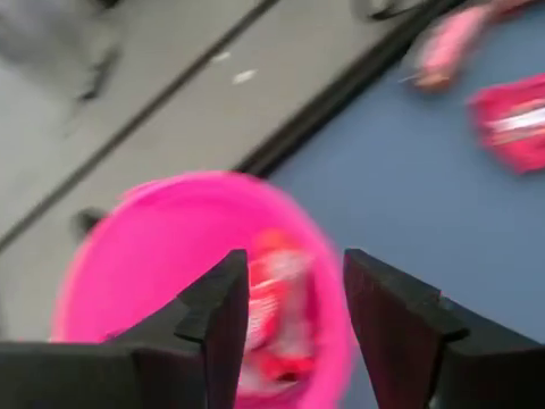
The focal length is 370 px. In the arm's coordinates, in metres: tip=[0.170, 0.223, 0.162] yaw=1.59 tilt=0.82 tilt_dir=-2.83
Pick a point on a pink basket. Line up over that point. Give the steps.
Pink basket: at (141, 267)
Going straight down, the gripper lands at: (325, 304)
Offset right in the image ≈ -0.117 m
Offset up in the image ≈ 0.033 m
Image right, in the arm's axes = (cos(yaw), sin(yaw)) = (cos(1.59), sin(1.59)) = (-0.019, 1.000)
Image up, in the arm's axes = (-sin(yaw), cos(yaw)) = (-1.000, -0.019)
Move = offset right × image right + offset up × image up = -0.117 × (-0.019, 1.000) + 0.033 × (-1.000, -0.019) = (-0.031, -0.118) m
Goal = tip + move = (0.170, 0.223) + (-0.031, -0.118) = (0.139, 0.105) m
Distance to move = √((-0.031)² + (-0.118)²) = 0.122 m
Already lined up (within 0.02 m)? 0.122 ≥ 0.02, so no
